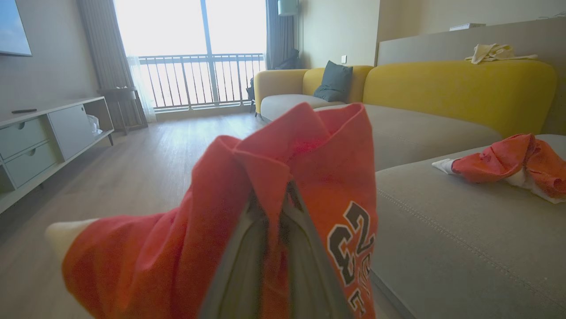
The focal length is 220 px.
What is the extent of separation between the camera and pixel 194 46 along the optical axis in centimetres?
306.0

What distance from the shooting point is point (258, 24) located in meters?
3.238

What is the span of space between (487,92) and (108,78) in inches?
137.49

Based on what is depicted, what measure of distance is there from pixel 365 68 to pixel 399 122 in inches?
35.40

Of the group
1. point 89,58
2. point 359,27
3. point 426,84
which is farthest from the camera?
point 89,58

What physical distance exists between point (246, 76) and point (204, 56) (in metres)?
0.669

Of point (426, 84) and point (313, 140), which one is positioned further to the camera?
point (426, 84)

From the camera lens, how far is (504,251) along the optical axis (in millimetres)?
334

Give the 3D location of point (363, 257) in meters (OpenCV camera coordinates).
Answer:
(0.042, 0.054, 0.110)

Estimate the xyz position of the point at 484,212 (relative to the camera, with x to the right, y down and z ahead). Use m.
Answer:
(0.399, 0.116, 0.407)

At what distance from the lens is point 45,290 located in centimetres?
67.8

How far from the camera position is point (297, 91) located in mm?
2670

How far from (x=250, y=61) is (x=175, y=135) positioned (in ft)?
5.663

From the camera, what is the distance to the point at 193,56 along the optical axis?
308.5 cm

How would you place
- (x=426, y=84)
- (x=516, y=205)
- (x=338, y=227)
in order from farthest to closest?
1. (x=426, y=84)
2. (x=516, y=205)
3. (x=338, y=227)

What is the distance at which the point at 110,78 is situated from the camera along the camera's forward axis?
254.2 centimetres

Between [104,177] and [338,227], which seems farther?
[104,177]

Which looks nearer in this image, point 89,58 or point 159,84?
point 89,58

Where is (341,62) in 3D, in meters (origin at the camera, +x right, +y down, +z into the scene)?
(0.655, -0.994, 2.371)

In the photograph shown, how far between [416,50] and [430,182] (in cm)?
145.3

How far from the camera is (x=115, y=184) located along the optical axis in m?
1.372

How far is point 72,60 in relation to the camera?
2.052 metres

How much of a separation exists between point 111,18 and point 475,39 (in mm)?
3445
